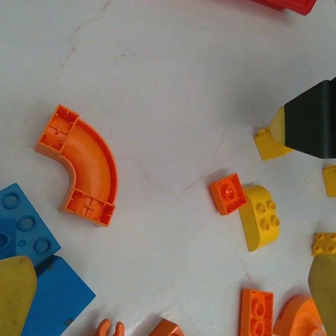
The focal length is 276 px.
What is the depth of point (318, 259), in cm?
8.8
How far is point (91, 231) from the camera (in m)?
0.197
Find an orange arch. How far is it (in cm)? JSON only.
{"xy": [82, 164], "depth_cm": 19.3}
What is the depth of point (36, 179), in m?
0.184
